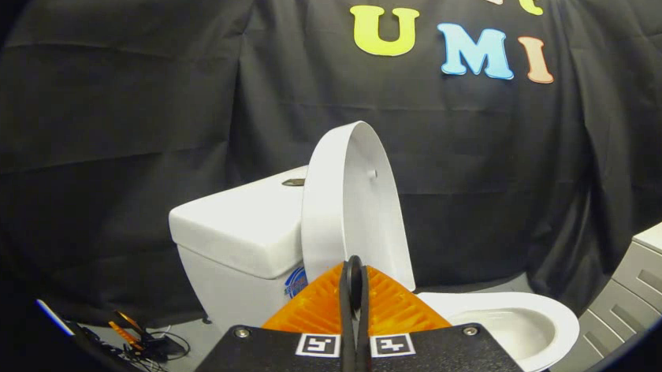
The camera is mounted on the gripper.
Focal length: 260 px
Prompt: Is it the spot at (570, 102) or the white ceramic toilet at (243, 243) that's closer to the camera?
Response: The closer one is the white ceramic toilet at (243, 243).

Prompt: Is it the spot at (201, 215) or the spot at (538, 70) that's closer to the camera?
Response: The closer one is the spot at (201, 215).

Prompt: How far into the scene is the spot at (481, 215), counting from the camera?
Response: About 103.9 cm from the camera.

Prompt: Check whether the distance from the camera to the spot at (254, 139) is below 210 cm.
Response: Yes.

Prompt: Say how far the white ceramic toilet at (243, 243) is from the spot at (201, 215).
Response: I'd say 6.0 cm.

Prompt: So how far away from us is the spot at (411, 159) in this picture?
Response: Estimated at 103.3 cm.

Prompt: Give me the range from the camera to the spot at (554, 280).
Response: 87.8 cm, roughly.

